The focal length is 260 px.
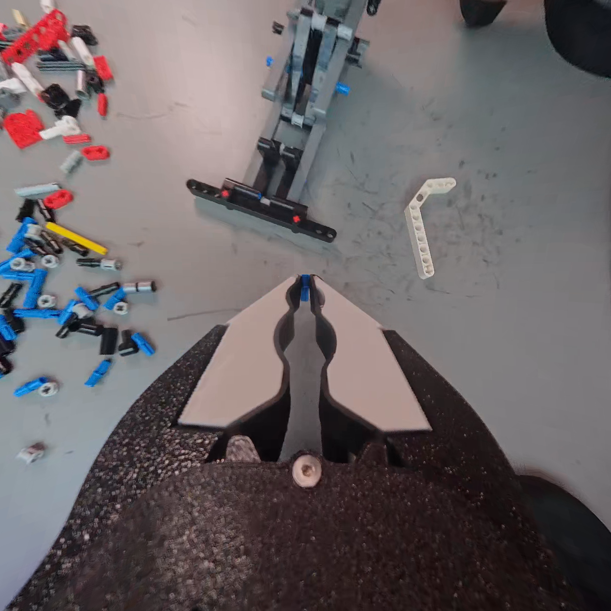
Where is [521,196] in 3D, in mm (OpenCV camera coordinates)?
(167, -84, 198)

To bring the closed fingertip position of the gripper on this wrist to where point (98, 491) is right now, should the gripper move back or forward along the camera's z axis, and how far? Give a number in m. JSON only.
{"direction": "back", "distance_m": 0.101}

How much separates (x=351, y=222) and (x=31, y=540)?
26.1 cm

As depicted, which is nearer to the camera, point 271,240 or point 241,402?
point 241,402

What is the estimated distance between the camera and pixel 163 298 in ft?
0.539

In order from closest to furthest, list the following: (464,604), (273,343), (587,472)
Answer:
(464,604) < (273,343) < (587,472)

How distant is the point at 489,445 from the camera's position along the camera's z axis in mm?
60

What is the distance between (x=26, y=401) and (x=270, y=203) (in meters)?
0.185

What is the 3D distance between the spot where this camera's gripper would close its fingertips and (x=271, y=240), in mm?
46

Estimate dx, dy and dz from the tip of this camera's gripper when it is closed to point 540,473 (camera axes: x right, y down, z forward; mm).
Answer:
(150, 122, 11)

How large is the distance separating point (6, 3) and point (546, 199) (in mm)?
435

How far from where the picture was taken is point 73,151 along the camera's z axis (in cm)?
17.6

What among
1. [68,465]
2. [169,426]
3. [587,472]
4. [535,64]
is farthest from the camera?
[535,64]

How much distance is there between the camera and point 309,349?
0.166 m

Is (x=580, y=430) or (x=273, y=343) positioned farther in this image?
(x=580, y=430)

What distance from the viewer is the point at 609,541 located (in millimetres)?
143

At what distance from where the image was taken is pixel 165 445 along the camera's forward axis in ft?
0.195

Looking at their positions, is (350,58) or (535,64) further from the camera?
(535,64)

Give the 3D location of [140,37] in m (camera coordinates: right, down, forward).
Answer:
(-0.126, -0.206, 0.196)

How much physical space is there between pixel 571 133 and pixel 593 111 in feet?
0.113

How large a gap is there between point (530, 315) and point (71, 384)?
302 mm

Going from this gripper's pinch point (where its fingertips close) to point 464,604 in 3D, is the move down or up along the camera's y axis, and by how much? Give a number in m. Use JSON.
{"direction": "down", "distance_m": 0.058}

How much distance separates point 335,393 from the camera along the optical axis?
0.072 m

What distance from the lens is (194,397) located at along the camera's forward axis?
0.070 meters

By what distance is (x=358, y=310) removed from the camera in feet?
0.348

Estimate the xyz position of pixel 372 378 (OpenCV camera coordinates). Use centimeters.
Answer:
(2.0, 2.2, 7.7)

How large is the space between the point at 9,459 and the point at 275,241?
19.6cm
